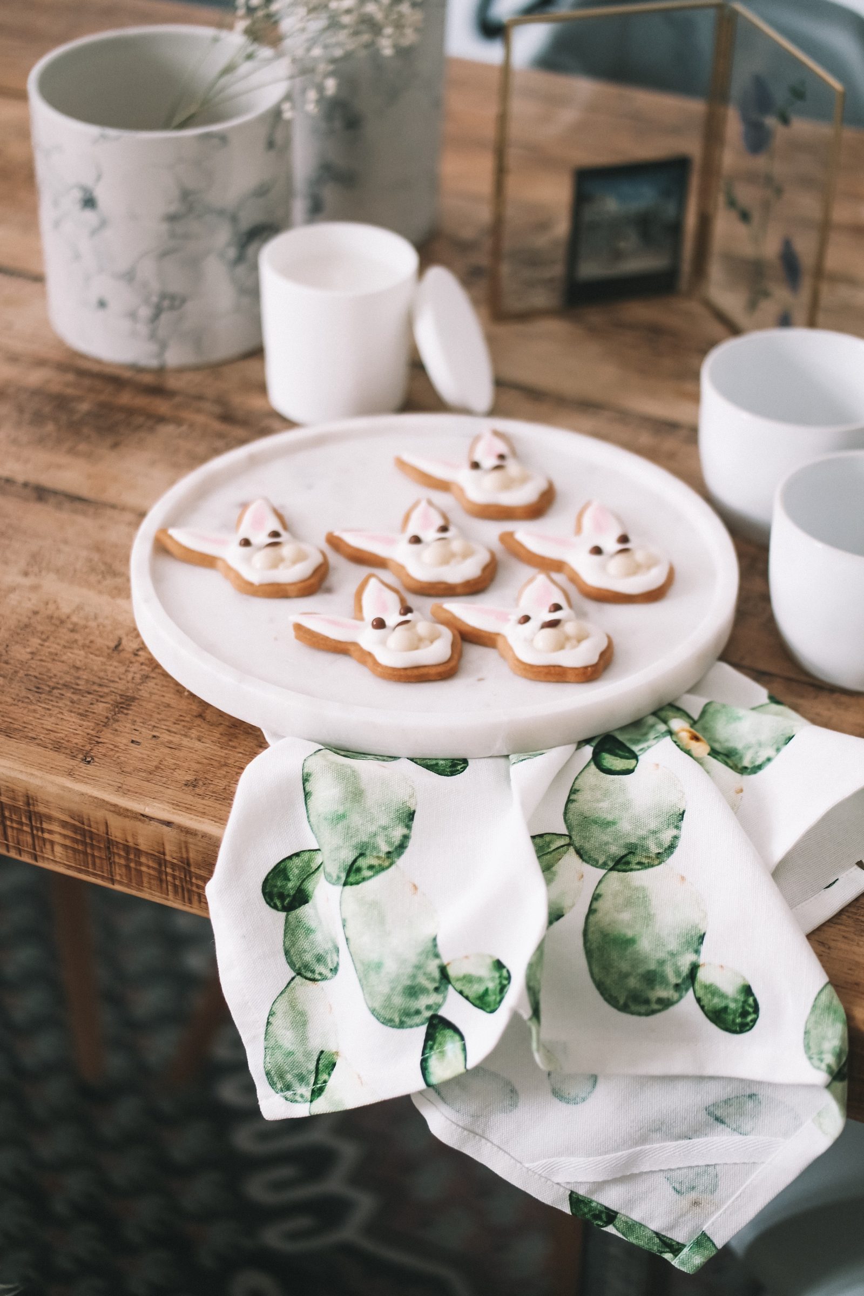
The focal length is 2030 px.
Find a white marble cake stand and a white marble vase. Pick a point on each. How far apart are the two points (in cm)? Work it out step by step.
White marble cake stand: at (380, 497), depth ≈ 110.4 cm
White marble vase: at (157, 195), depth ≈ 116.4 cm
Offset across the image ≈ 22.0 cm
Depth offset = 116.4 − 110.4 = 6.0 cm
Total distance = √(offset across the image² + depth offset²) = √(22.0² + 6.0²) = 22.8 cm
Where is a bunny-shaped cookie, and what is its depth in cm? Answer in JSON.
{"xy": [535, 634], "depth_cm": 99.3}
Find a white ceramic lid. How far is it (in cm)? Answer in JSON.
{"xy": [452, 342], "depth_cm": 118.2}
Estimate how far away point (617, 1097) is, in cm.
89.4
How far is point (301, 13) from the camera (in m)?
1.212
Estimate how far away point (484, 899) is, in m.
0.909
